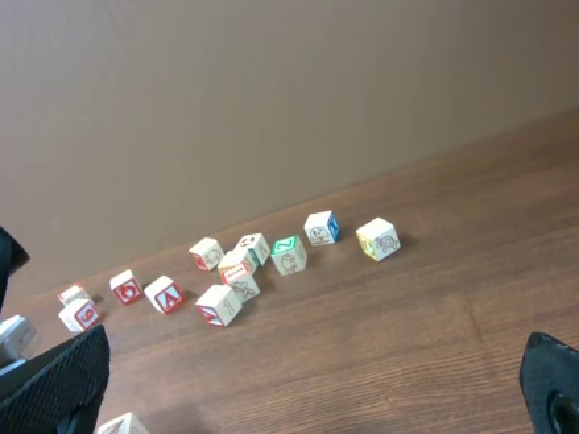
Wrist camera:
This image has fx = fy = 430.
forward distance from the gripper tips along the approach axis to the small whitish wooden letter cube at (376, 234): 316 mm
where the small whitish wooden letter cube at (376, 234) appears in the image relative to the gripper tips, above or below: above
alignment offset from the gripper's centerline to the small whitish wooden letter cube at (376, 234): right by 61 mm, down by 150 mm
